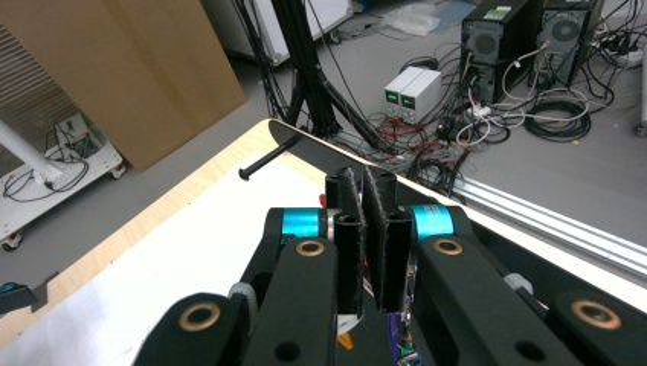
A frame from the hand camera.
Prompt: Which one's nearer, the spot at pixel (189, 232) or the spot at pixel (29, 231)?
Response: spot at pixel (189, 232)

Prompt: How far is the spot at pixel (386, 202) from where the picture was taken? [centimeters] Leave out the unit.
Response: 9.0

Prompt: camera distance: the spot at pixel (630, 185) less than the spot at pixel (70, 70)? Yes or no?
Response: yes

